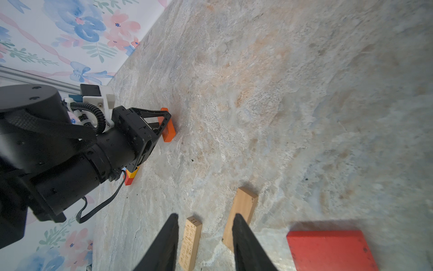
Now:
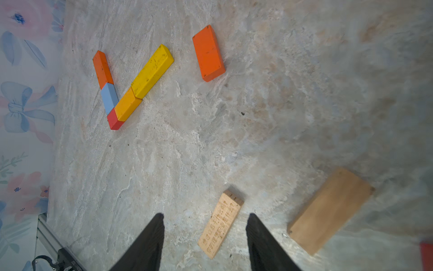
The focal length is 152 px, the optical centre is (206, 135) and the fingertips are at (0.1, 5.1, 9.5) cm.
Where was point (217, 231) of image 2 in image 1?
[187, 249]
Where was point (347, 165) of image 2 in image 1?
[245, 185]
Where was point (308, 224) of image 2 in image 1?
[229, 231]
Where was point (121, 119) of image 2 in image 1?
[131, 176]
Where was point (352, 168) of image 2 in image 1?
[248, 186]
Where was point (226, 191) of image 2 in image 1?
[189, 217]
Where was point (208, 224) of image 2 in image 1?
[182, 245]
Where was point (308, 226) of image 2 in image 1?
[229, 233]
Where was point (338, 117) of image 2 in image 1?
[235, 154]
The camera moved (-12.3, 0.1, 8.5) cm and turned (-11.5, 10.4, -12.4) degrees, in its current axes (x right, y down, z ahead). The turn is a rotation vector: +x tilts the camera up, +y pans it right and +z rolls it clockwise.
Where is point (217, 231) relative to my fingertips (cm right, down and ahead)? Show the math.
In image 1: (187, 249)
Lens distortion: small
With the camera's turn undone = (187, 249) rotated by (11.5, -10.4, 12.4) degrees = (142, 203)
Parallax in x = 142 - 217 = -75 px
Pixels from centre = 142 - 206 = -64 px
Depth = (focal length × move right - pixels from centre × move ahead) / parallax = (152 × (-12.3) - (-64) × 8.5) / (-75) = (-1869.6 - (-544)) / (-75) = -1325.6 / (-75) = 17.7 cm
Right of the camera ≈ 1.3 cm
Down from the camera ≈ 10.4 cm
Offset = (right, down, depth) - fingertips = (1.3, 10.4, 17.7) - (0.1, 5.1, 9.5) = (1.2, 5.3, 8.2) cm
Would closing now pinch that exact spot? no
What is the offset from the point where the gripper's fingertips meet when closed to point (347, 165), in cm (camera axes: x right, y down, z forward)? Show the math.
In image 1: (245, 185)
Lens distortion: small
With the camera's turn undone = (245, 185) rotated by (11.5, -10.4, 12.4) degrees = (208, 156)
Parallax in x = 208 - 347 = -139 px
Pixels from centre = 208 - 206 = 2 px
Depth = (focal length × move right - pixels from centre × move ahead) / parallax = (152 × (-12.3) - 2 × 8.5) / (-139) = (-1869.6 - 17) / (-139) = -1886.6 / (-139) = 13.6 cm
Right of the camera = (x - centre x) × depth / focal length = (347 - 206) × 13.6 / 152 = 12.6 cm
Down from the camera = (y - centre y) × depth / focal length = (165 - 135) × 13.6 / 152 = 2.7 cm
Offset = (right, down, depth) - fingertips = (12.6, 2.7, 13.6) - (0.1, 5.1, 9.5) = (12.5, -2.4, 4.1) cm
Would closing now pinch that exact spot? no
